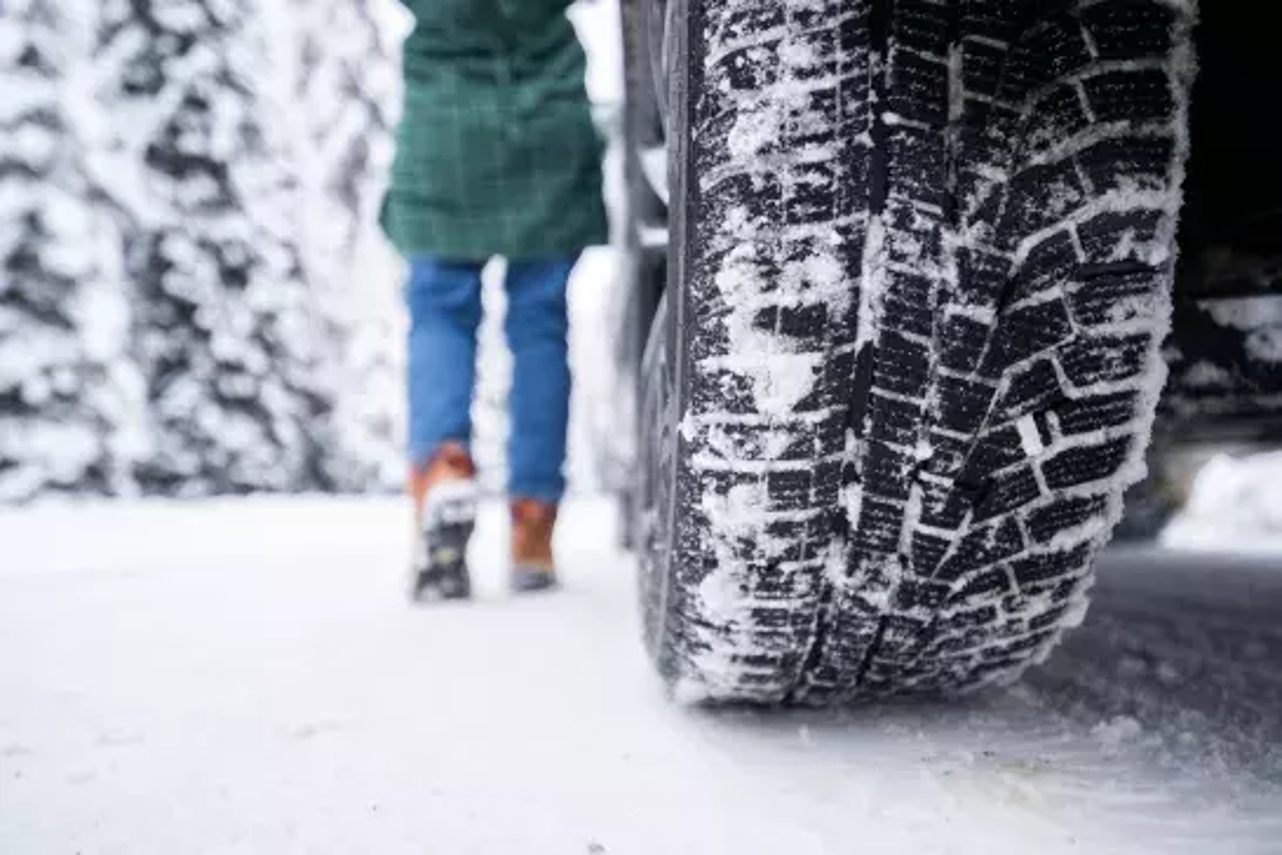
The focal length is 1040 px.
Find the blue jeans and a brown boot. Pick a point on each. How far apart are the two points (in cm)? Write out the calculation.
Blue jeans: at (459, 365), depth ≈ 180.3 cm
Brown boot: at (442, 524), depth ≈ 173.3 cm
Difference in the image plane ≈ 27.1 cm
Depth difference = 180.3 - 173.3 = 7.0 cm
Straight-line distance = √(difference in the image plane² + depth difference²) = √(27.1² + 7.0²) = 28.0 cm
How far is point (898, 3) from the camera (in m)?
0.87
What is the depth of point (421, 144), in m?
1.77
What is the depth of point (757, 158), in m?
0.90
